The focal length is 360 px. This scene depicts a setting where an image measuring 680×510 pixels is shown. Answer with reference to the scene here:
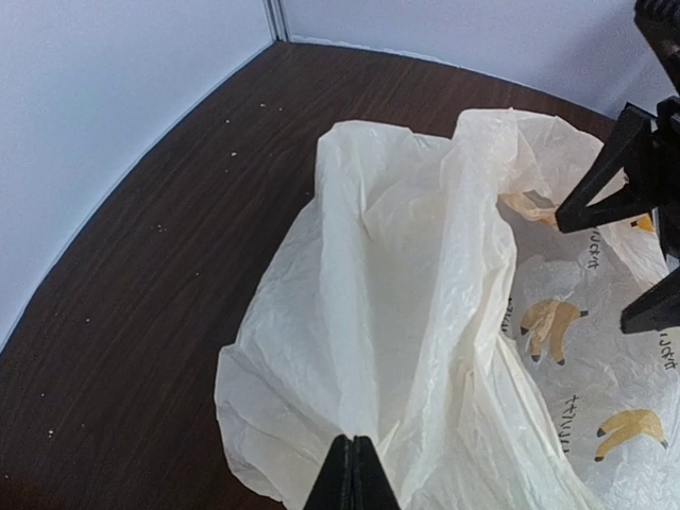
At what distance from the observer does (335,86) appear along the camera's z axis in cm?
50.5

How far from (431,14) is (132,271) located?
616 millimetres

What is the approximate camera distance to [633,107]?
135 mm

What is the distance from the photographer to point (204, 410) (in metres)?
0.28

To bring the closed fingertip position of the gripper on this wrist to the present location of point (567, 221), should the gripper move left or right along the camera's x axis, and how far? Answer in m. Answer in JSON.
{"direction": "right", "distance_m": 0.115}

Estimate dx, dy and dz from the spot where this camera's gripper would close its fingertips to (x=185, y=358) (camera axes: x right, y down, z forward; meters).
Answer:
(-0.156, 0.034, 0.213)

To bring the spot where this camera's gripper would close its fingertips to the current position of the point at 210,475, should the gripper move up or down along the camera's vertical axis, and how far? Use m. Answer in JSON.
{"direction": "down", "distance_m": 0.123}

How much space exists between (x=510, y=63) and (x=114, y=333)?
0.71 m

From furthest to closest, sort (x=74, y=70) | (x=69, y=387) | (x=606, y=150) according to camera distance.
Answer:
(x=74, y=70) → (x=69, y=387) → (x=606, y=150)

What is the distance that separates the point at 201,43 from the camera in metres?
0.50

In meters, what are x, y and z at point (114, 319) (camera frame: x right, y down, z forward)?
(-0.260, 0.059, 0.334)

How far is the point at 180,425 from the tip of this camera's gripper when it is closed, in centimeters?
25.3

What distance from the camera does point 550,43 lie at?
44.2cm

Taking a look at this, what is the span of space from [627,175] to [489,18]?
0.48 meters

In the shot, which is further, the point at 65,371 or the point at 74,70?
the point at 74,70

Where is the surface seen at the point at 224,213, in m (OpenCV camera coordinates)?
(-0.143, -0.061, 0.392)

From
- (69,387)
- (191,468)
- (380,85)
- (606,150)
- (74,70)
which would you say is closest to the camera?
(606,150)

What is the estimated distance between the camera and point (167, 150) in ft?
1.55

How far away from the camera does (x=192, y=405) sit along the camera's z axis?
283 millimetres

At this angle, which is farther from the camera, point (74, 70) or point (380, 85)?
point (380, 85)

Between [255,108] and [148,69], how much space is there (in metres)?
0.19

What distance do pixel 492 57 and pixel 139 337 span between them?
2.224 ft

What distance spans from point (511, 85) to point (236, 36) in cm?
50.6

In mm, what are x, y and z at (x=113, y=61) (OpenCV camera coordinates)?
(-340, -295, 380)

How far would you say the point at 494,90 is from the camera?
47.7cm

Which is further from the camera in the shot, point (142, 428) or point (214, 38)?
point (214, 38)

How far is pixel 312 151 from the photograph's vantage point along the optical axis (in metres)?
0.43
